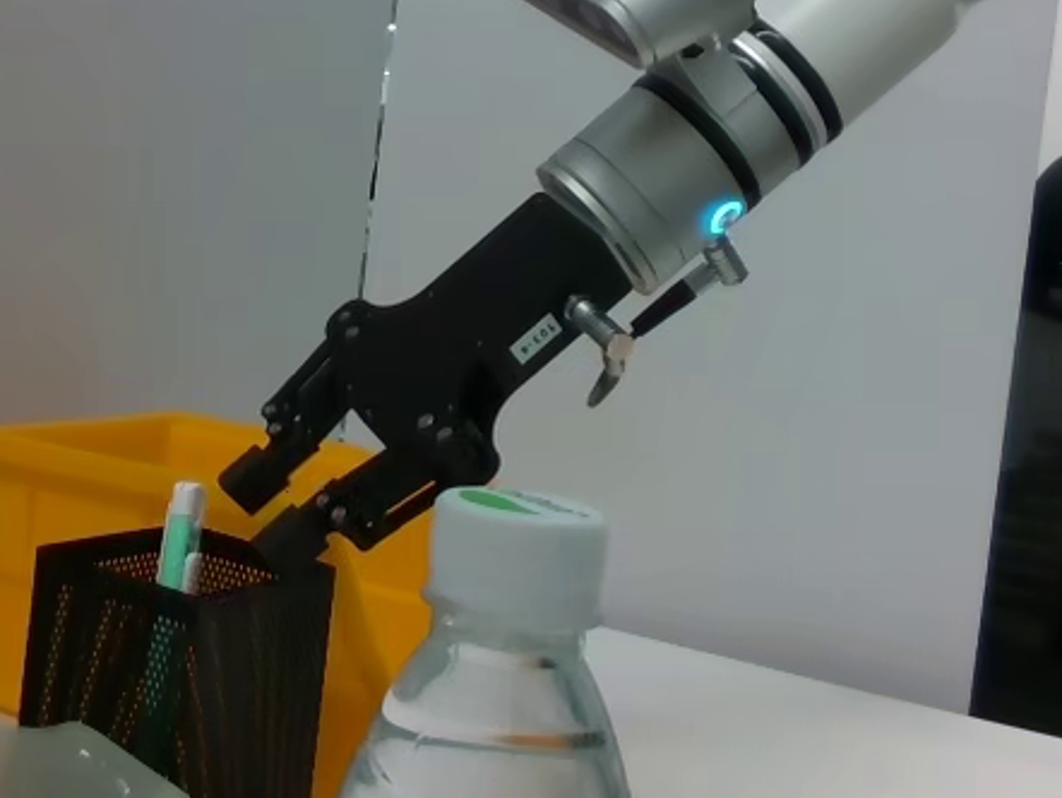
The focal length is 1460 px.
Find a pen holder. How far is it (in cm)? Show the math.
Position in the image: (200, 681)
Opposite edges: (24, 663), (320, 695)
Apparent size = √((320 - 24)² + (695 - 663)²) = 298 px
Physical size ≈ 9.7 cm
Distance from the camera = focal length × physical size / apparent size = 1460 × 9.7 / 298 = 47.5 cm
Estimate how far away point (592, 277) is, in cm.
47.6
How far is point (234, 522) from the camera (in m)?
0.560
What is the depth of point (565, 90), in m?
0.932
